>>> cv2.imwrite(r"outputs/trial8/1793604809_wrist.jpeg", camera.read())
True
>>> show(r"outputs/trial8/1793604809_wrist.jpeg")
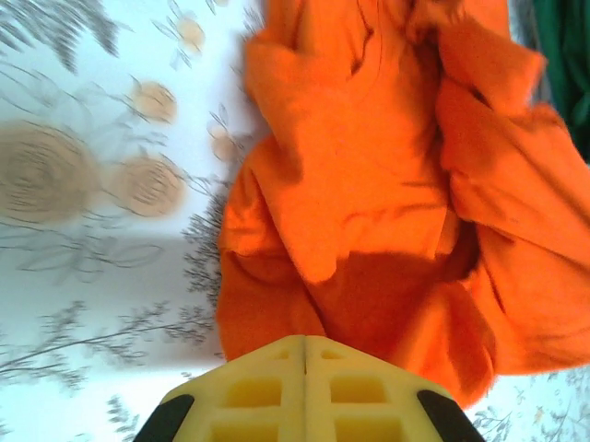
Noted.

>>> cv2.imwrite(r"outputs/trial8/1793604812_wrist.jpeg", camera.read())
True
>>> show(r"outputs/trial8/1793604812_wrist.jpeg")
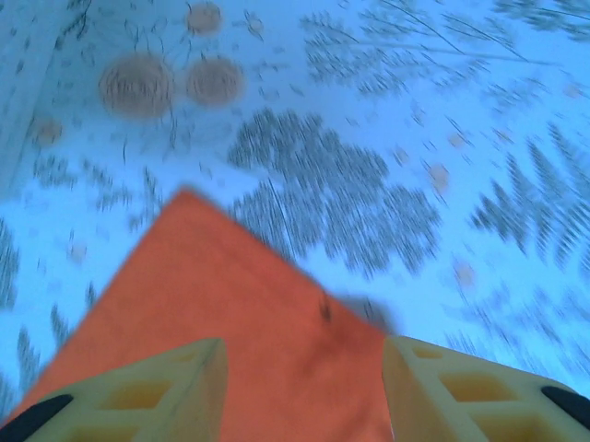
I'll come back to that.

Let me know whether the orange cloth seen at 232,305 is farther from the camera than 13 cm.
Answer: yes
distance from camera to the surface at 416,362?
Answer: about 7.4 cm
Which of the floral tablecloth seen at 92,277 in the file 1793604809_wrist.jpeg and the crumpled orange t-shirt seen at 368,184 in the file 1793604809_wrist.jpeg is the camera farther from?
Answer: the crumpled orange t-shirt
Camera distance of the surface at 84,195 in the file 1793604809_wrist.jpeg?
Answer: about 14.3 cm
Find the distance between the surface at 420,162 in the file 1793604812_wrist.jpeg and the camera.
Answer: about 21.2 cm
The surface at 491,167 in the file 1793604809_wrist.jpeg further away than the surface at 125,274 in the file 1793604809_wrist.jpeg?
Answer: yes
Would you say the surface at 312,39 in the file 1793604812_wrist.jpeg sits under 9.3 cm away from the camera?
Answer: no
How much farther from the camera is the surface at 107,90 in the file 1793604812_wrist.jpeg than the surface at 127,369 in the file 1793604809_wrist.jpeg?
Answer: 5.0 cm
